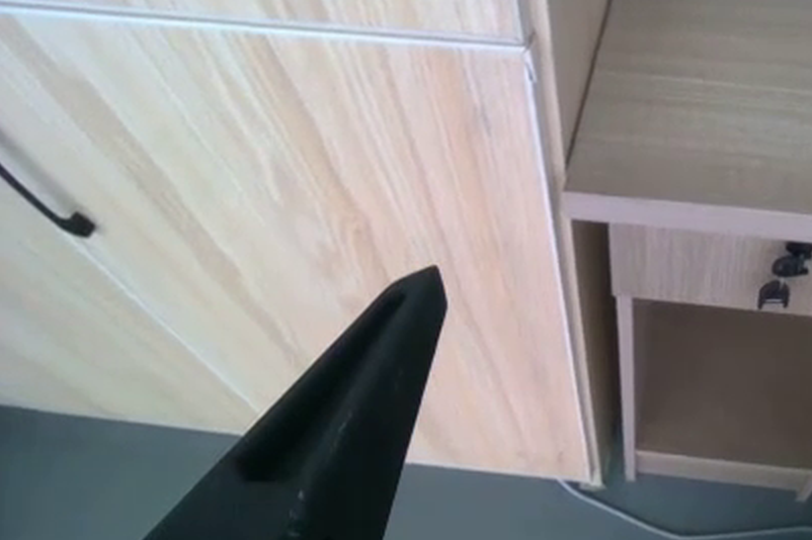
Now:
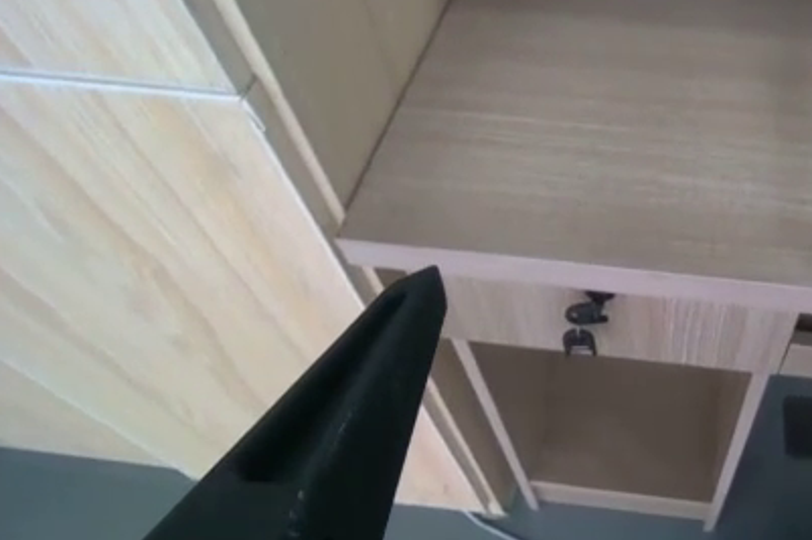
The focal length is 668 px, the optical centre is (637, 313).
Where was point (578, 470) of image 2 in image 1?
[681, 439]
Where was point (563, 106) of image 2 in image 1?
[751, 70]
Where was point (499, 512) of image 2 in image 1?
[597, 483]
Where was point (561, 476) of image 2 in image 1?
[665, 446]
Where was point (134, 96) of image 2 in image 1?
[418, 48]
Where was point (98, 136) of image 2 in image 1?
[364, 90]
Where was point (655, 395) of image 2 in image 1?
[750, 368]
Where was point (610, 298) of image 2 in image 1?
[811, 250]
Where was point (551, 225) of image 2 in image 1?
[766, 179]
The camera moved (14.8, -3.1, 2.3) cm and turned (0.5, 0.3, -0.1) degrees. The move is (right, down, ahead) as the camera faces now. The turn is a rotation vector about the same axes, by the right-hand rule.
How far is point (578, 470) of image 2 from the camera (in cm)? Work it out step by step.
Same point in image 1: (681, 439)
Lens distortion: small
With the camera's turn undone = (681, 439) rotated by (-0.5, -0.3, 0.1) degrees = (677, 445)
Parallax in x = 677 - 578 = 99 px
Pixels from centre = 677 - 637 = 40 px
Depth = (focal length · move right - pixels from centre · move ahead) / parallax = (668 · 14.8 - 40 · 2.3) / 99 = (9886.4 - 92) / 99 = 9794.4 / 99 = 98.9 cm
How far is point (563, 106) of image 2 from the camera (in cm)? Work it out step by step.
Same point in image 1: (751, 70)
Lens distortion: small
With the camera's turn undone = (751, 70) rotated by (-0.5, -0.3, 0.1) degrees = (747, 77)
Parallax in x = 747 - 563 = 184 px
Pixels from centre = 747 - 637 = 110 px
Depth = (focal length · move right - pixels from centre · move ahead) / parallax = (668 · 14.8 - 110 · 2.3) / 184 = (9886.4 - 253) / 184 = 9633.4 / 184 = 52.4 cm
